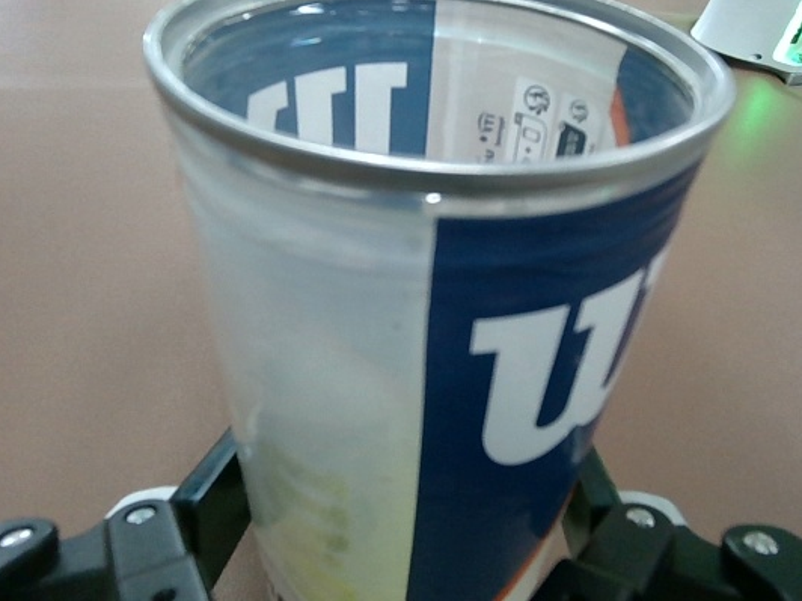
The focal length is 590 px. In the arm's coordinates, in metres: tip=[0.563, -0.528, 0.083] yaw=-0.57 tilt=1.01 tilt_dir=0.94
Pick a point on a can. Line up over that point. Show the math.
Can: at (440, 330)
Where the gripper would land: (399, 591)
Offset right in the picture: about 0.002 m
Offset up in the picture: about -0.037 m (as if seen from straight overhead; perspective puts the point's pixel above the landing spot)
Picture right, in the arm's axes = (cos(yaw), sin(yaw)) = (cos(-0.57), sin(-0.57)) = (0.842, -0.540)
Picture up, in the arm's axes = (-sin(yaw), cos(yaw)) = (0.540, 0.842)
Move = offset right * picture right + offset up * picture up = 0.002 * (0.842, -0.540) + (-0.037) * (0.540, 0.842) = (-0.018, -0.032) m
New position = tip + move = (0.563, -0.528) + (-0.018, -0.032) = (0.545, -0.560) m
Distance to move = sqrt((-0.018)^2 + (-0.032)^2) = 0.037 m
Lined up before the move (within 0.02 m)? 0.037 >= 0.02, so no
